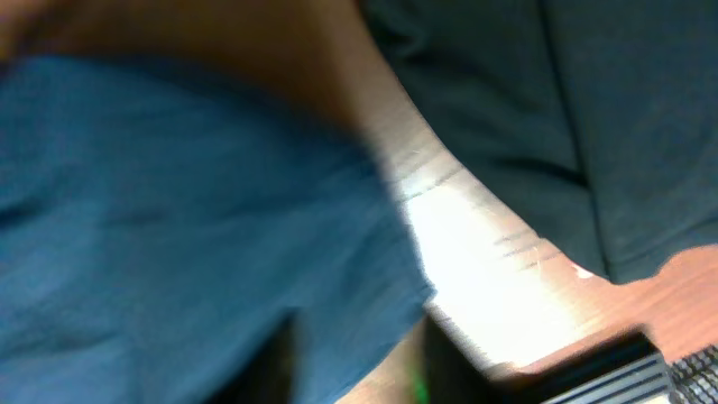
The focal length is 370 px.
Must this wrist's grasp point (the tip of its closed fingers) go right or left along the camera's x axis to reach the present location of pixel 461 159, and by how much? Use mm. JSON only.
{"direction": "right", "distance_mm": 60}

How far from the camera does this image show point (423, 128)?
0.666ft

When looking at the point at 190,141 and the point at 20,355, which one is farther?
the point at 20,355

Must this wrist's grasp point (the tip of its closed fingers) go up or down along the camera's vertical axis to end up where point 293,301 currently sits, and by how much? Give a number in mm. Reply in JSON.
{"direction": "down", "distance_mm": 26}

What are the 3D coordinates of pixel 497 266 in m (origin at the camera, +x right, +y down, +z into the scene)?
(0.099, 0.046, 0.252)

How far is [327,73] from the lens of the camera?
186 millimetres

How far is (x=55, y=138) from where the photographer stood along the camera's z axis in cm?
17.3

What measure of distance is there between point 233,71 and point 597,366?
35.3cm

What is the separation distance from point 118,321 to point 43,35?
0.534 feet

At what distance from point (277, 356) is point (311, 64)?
0.485ft

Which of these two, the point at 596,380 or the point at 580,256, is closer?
the point at 580,256

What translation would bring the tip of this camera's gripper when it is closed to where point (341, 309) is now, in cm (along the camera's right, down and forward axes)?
(-0.9, 3.4, 13.6)

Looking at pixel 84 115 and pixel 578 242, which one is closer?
pixel 84 115

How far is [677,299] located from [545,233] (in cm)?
15.3

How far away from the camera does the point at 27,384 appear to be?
0.24m

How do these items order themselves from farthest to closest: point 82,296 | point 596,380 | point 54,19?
point 596,380 → point 82,296 → point 54,19

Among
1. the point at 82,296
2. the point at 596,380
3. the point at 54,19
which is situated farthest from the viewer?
the point at 596,380

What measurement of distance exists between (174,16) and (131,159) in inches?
2.86

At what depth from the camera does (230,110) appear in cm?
18.0

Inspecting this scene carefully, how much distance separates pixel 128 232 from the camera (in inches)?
7.82

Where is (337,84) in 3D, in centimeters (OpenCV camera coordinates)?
(-1.0, -6.0, 18.9)

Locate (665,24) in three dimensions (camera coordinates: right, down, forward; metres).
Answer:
(0.146, -0.083, 0.170)

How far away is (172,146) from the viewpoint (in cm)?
18.0

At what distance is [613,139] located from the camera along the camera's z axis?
0.19 m

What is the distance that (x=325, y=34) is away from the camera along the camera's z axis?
178mm

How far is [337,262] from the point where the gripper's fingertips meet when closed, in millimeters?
121

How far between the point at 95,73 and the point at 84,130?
1.09 inches
